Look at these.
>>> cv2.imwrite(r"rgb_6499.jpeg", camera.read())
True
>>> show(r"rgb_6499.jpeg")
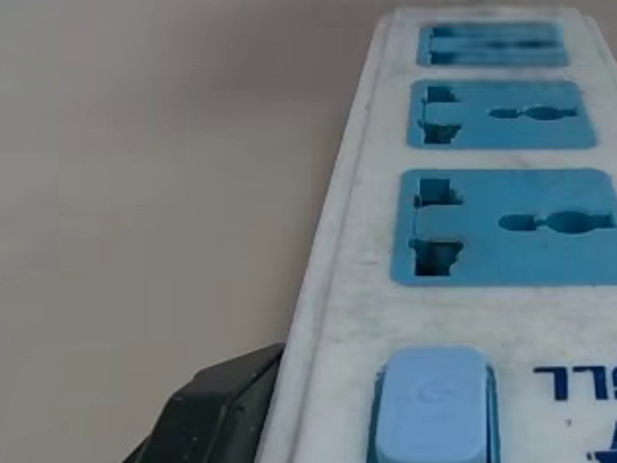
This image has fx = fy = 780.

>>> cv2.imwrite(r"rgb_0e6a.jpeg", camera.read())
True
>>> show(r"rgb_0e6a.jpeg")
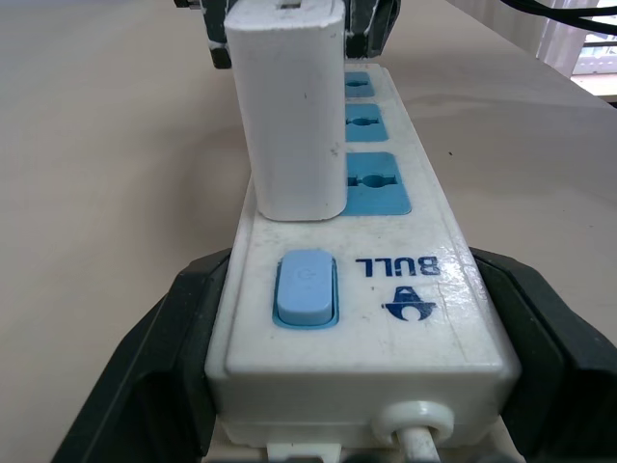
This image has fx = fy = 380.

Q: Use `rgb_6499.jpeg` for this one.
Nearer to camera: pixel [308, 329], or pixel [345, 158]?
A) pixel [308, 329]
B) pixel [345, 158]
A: A
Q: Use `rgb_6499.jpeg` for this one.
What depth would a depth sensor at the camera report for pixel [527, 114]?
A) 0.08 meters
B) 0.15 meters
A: B
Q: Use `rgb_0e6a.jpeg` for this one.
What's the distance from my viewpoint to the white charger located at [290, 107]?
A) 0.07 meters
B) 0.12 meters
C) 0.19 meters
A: A
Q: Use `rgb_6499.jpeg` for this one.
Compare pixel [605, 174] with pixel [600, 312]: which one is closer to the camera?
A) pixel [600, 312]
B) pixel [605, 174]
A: A
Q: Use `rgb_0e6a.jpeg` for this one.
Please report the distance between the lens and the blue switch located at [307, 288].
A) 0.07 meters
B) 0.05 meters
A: A
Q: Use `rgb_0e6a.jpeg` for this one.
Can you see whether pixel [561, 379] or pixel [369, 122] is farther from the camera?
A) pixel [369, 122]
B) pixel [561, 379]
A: A
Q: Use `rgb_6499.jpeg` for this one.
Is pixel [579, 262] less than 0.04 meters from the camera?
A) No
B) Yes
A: A
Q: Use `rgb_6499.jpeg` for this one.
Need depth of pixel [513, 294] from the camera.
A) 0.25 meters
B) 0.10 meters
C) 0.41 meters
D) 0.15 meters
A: B
